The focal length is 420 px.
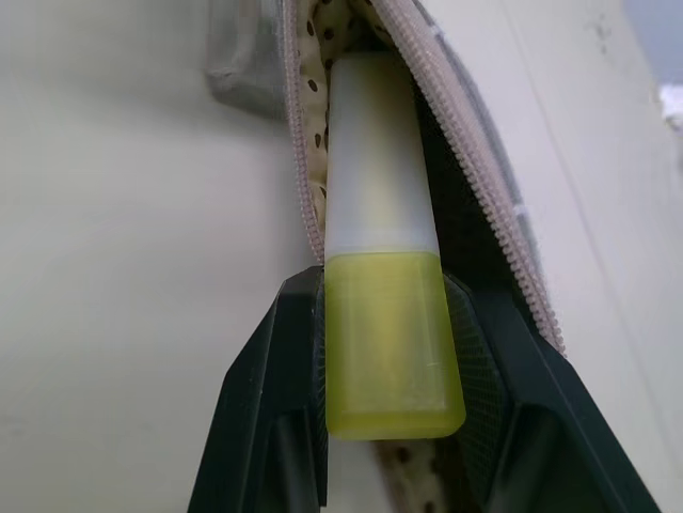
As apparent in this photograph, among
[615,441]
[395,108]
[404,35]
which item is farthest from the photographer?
[395,108]

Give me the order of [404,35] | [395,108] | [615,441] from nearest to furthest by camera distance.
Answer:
[615,441] → [404,35] → [395,108]

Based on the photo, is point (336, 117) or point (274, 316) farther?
point (336, 117)

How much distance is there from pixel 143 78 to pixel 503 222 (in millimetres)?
120

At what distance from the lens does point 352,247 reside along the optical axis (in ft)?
0.299

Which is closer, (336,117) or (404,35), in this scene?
(404,35)

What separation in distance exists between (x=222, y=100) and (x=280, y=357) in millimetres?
113

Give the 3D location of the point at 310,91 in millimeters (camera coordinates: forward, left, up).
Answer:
(109, 7, 43)

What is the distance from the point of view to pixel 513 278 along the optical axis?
0.085 metres

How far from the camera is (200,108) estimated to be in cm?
14.2

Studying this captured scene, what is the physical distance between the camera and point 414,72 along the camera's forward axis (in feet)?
0.260

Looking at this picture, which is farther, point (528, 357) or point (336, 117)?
point (336, 117)

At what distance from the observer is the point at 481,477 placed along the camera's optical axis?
67 millimetres

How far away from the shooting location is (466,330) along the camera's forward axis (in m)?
0.073

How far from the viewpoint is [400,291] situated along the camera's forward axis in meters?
0.083

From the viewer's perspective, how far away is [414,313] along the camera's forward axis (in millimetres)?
80

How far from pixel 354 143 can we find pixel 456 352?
0.186 ft

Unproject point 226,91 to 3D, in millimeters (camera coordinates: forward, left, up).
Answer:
(150, 39, 59)

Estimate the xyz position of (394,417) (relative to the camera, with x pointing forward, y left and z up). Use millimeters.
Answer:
(73, -10, -28)

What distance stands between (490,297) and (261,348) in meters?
0.041

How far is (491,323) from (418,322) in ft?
0.045

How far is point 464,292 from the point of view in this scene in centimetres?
7.8

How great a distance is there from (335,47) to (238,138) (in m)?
0.047
